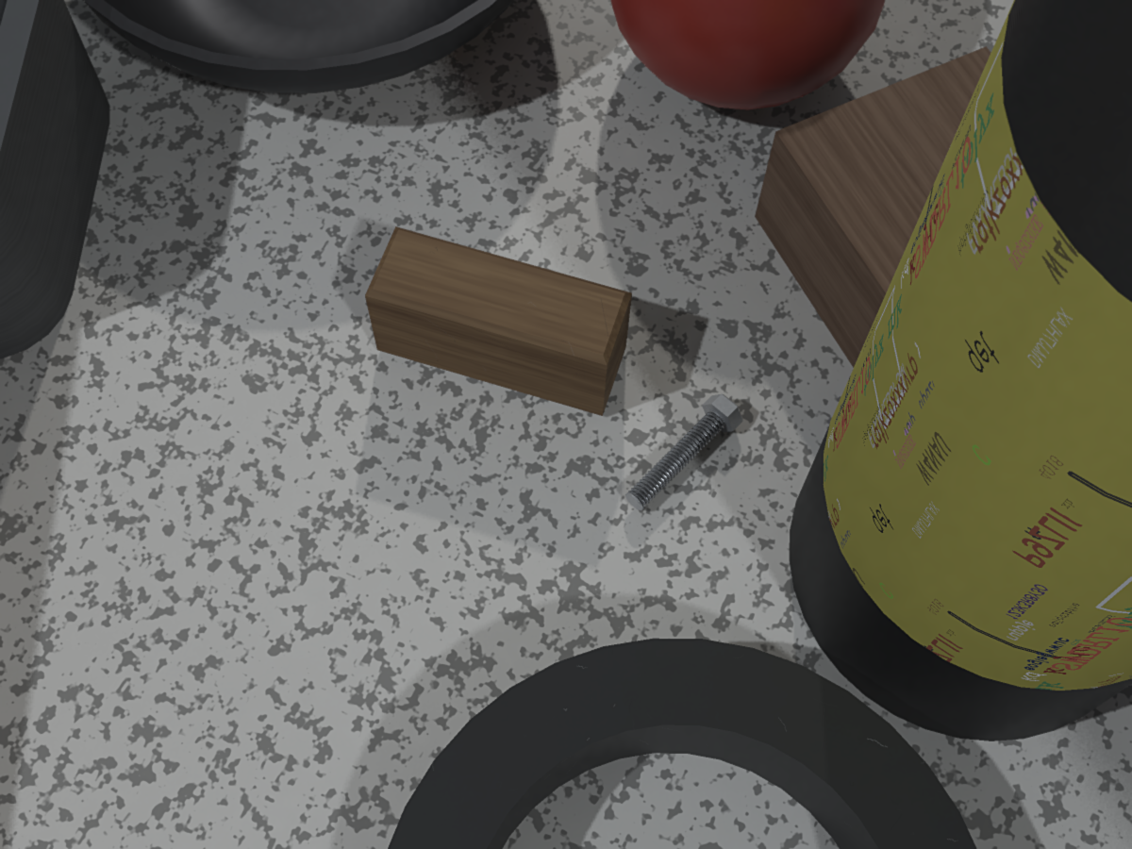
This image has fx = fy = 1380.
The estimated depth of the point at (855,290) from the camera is 11.6 inches.
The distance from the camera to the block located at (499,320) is 11.2 inches.
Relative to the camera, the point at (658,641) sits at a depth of 10.2 inches.
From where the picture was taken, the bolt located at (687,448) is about 11.6 inches away.
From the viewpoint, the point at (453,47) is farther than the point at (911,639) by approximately 2.9 inches.
